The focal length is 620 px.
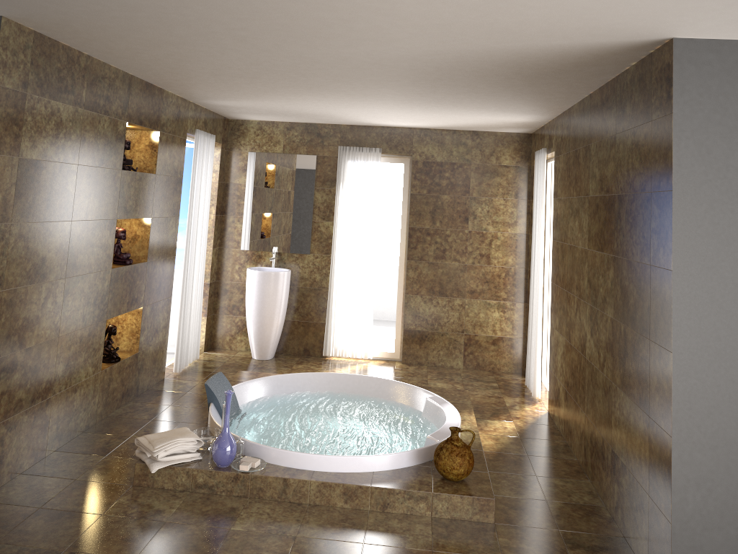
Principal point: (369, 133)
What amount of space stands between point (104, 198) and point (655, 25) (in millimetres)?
3617

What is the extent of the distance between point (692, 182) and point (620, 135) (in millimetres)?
823

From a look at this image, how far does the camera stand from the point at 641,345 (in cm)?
314

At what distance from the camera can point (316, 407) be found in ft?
15.5

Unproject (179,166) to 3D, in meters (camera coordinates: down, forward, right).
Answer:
(0.30, 5.63, -1.72)

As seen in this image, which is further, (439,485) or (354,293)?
(354,293)

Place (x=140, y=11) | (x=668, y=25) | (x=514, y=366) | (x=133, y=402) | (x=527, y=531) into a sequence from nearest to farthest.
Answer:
(x=668, y=25)
(x=140, y=11)
(x=527, y=531)
(x=133, y=402)
(x=514, y=366)

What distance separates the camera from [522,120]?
5.79 metres

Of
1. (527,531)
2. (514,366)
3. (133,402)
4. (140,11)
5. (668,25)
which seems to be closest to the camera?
(668,25)

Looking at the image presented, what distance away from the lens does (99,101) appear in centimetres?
421

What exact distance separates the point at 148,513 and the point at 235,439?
2.15ft

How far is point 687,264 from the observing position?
2792 mm

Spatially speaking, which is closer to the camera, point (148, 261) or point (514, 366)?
point (148, 261)

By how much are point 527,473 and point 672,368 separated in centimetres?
170

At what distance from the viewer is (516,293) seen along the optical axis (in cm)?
652

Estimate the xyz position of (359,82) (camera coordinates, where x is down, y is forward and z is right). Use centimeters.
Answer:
(-36, 445, -7)

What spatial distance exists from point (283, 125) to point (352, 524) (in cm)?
437

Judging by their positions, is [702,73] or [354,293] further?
[354,293]

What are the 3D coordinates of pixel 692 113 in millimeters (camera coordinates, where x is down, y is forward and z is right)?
(-92, 2868, 1488)

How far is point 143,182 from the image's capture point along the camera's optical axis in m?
4.94

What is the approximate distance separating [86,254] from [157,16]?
6.35ft

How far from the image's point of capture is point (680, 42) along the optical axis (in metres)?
2.91

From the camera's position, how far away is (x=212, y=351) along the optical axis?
6.58 metres
